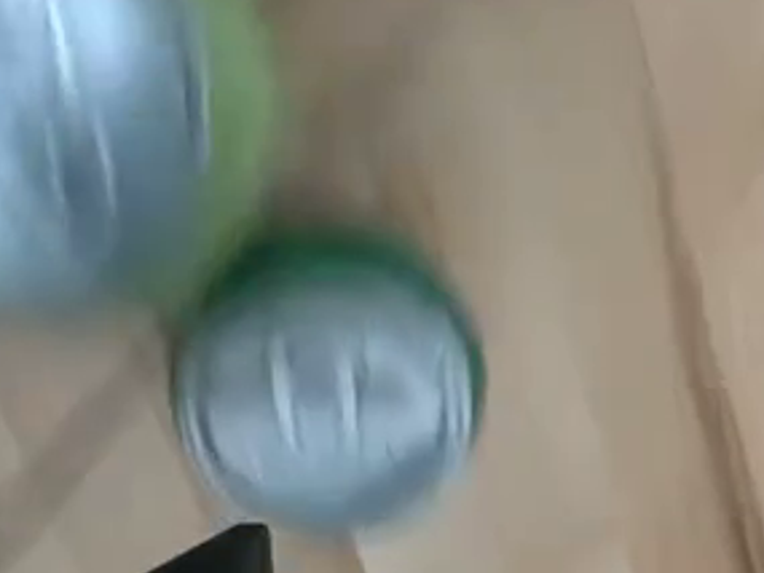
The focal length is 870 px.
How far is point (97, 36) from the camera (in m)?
0.10
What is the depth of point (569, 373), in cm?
29.7
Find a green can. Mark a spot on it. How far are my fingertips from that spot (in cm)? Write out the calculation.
Where the fingertips would meet: pixel (551, 551), depth ≈ 10.9 cm
Green can: pixel (328, 397), depth ≈ 16.1 cm
Ahead = object depth - fingertip depth = 16.1 - 10.9 = 5.2 cm
Right of the fingertips ≈ -3.6 cm
Down from the fingertips ≈ -2.0 cm
Straight-line distance = sqrt(ahead^2 + right^2 + down^2) = sqrt(5.2^2 + (-3.6)^2 + (-2.0)^2) = 6.6 cm
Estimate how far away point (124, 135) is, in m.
0.10
